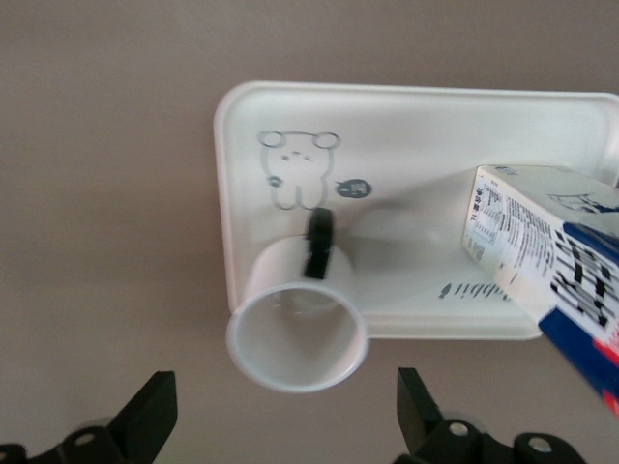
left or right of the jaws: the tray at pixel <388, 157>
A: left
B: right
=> B
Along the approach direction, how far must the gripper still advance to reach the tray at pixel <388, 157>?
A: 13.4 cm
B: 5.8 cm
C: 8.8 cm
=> A
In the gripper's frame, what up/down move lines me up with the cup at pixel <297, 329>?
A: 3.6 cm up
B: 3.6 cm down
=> B
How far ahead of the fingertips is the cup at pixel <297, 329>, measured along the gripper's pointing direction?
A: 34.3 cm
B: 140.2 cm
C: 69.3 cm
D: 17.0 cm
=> D
